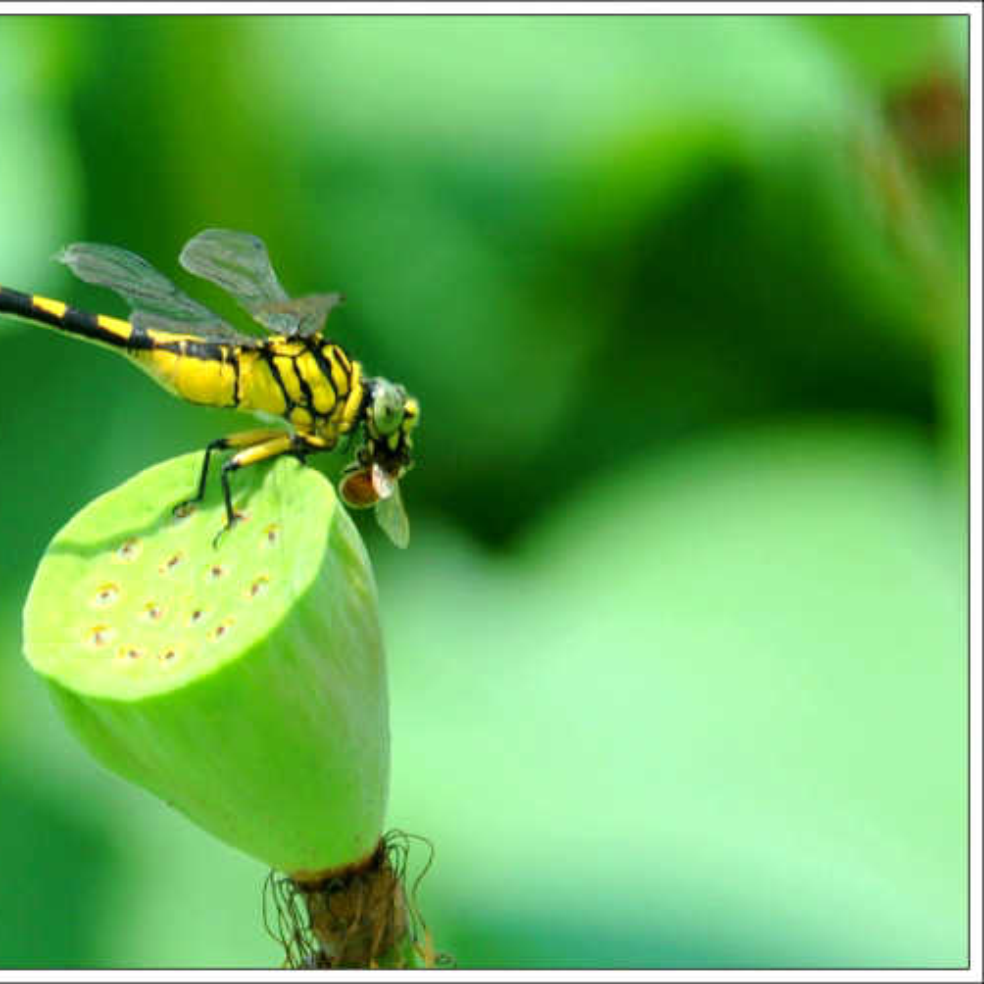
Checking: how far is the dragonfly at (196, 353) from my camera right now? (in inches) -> 10.6 in.
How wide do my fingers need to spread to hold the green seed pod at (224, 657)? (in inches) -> 1.8 in.
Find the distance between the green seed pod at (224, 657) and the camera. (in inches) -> 9.1 in.
